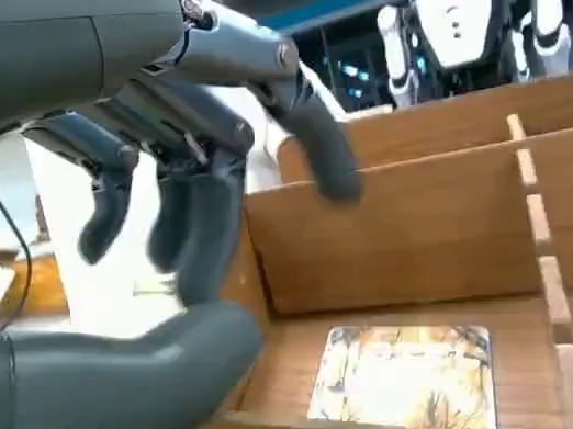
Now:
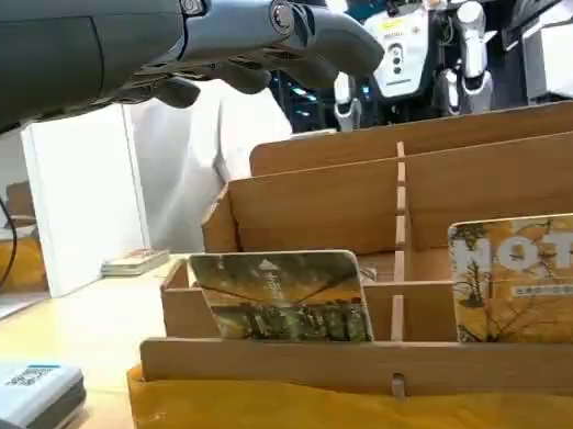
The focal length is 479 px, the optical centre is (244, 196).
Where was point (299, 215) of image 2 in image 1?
[355, 241]
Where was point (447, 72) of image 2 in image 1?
[513, 33]
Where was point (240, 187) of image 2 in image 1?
[263, 202]
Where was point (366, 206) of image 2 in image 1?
[463, 224]
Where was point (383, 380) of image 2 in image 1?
out of view
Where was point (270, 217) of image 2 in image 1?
[312, 245]
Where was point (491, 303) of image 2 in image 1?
out of view
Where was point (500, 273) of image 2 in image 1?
out of view
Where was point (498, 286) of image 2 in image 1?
out of view
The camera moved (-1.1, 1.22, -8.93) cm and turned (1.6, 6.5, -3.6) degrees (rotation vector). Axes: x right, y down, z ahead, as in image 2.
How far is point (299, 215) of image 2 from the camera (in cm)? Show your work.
Match in image 1: (355, 241)
Lens distortion: small
Without the rotation = (355, 241) rotated by (-1.6, -6.5, 3.6) degrees = (296, 259)
Disparity in y = 259 - 215 = 44 px
Pixels from centre = 259 - 196 = 63 px
Depth = (focal length * move down - pixels from centre * move ahead) / disparity = (479 * 1.22 - 63 * (-8.93)) / 44 = (584.38 - (-562.59)) / 44 = 1146.97 / 44 = 26.1 cm
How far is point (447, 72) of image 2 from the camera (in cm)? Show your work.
Match in image 1: (513, 33)
Lens distortion: small
Without the rotation = (513, 33) rotated by (-1.6, -6.5, 3.6) degrees = (452, 71)
Disparity in x = 452 - 447 = 5 px, too small to triangulate
Depth by eye: about 179.2 cm
